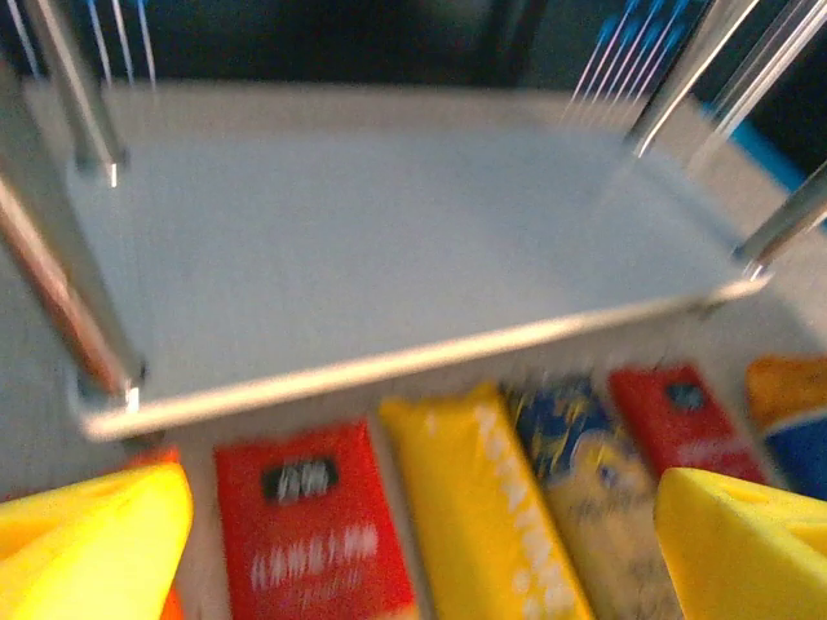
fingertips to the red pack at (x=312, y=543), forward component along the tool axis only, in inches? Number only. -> 3.9
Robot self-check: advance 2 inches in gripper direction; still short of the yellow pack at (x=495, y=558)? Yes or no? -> Yes.
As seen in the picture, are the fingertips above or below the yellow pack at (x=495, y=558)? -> Above.
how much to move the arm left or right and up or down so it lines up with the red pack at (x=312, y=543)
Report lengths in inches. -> left by 2.1; down by 5.5
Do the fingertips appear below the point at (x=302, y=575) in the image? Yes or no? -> No.
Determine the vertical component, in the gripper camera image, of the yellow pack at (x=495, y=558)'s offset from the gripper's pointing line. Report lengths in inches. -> down by 6.3
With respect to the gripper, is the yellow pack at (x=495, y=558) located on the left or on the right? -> right
